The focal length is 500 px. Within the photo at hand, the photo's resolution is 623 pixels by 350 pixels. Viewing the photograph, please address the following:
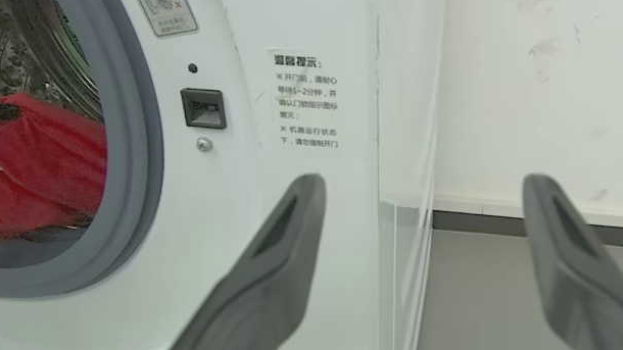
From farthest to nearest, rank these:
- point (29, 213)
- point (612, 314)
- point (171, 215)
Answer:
1. point (29, 213)
2. point (171, 215)
3. point (612, 314)

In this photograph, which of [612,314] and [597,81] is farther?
[597,81]

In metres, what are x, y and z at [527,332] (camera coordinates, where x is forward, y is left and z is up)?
(0.724, -0.325, -0.241)

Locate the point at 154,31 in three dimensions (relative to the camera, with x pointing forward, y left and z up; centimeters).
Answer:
(28.0, 8.0, 7.5)

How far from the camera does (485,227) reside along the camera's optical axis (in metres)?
0.939

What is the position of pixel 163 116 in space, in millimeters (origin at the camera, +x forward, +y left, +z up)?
(305, 82, 33)

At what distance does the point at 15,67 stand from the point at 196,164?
1.810 feet

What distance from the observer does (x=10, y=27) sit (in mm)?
742

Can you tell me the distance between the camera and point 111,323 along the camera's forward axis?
1.362 feet

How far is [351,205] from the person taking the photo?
271mm

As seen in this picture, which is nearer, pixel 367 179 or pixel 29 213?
pixel 367 179

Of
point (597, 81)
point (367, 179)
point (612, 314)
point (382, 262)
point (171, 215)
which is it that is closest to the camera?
point (612, 314)

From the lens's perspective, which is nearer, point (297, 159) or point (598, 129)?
point (297, 159)

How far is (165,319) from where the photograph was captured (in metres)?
0.395

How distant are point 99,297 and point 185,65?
208mm

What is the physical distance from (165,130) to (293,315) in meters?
0.237

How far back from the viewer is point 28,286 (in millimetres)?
418

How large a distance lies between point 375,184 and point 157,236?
164 mm

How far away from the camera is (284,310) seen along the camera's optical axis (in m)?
0.086

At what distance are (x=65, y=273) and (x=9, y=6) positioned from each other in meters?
0.508

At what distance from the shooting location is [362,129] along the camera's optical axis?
248 mm

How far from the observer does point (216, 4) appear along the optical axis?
26.0cm

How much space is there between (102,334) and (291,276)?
38.4cm
